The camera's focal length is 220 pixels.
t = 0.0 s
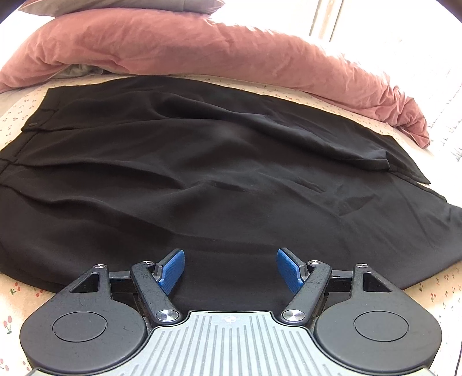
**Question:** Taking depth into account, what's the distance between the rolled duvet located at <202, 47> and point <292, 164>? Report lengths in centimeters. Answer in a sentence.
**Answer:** I'd say 34.9 centimetres.

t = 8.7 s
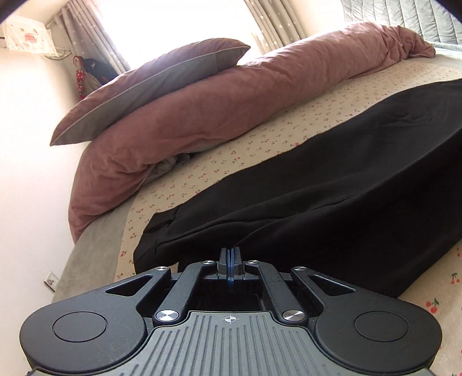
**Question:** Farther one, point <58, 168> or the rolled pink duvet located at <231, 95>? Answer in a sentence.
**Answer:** Point <58, 168> is deeper.

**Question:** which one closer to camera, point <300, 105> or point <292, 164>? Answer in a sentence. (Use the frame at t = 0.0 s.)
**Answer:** Point <292, 164> is nearer the lens.

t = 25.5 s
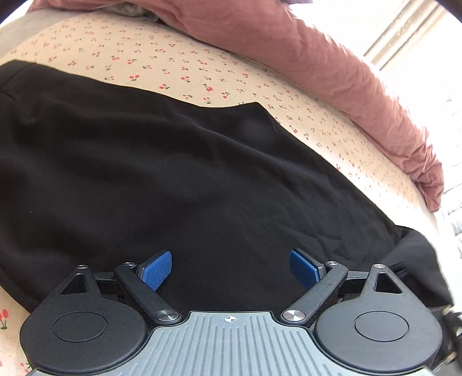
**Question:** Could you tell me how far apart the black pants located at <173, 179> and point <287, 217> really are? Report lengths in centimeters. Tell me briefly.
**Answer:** Best guess: 11.8 centimetres.

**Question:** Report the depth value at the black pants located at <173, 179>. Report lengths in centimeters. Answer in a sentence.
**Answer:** That's 17.4 centimetres.

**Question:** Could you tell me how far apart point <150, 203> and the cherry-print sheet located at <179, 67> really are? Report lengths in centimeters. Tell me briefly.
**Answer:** approx 24.3 centimetres

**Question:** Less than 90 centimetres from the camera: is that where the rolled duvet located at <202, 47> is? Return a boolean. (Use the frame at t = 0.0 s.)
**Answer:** true

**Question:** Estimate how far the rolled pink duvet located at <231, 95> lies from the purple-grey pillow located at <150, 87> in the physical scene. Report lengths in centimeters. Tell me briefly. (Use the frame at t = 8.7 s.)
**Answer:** Close to 24.7 centimetres.

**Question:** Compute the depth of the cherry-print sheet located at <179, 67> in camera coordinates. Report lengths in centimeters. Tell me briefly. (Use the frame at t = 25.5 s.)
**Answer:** Roughly 28.0 centimetres from the viewpoint.

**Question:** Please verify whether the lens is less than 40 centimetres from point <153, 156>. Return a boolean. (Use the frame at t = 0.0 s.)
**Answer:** true

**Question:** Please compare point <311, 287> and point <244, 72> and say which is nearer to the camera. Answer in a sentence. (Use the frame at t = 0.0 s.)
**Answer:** Point <311, 287> is nearer.

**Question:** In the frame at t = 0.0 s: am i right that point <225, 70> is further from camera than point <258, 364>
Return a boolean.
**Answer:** true

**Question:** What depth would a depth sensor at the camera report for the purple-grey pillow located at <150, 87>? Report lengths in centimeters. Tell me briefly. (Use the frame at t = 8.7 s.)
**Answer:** Maybe 52.7 centimetres.

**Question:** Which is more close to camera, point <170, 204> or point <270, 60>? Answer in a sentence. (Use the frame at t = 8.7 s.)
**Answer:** Point <170, 204> is in front.

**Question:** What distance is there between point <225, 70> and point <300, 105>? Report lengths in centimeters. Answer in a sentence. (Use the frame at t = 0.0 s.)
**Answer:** I'd say 19.3 centimetres.

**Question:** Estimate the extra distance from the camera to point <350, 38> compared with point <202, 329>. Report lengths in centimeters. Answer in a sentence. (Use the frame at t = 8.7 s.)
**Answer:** I'd say 48.0 centimetres.

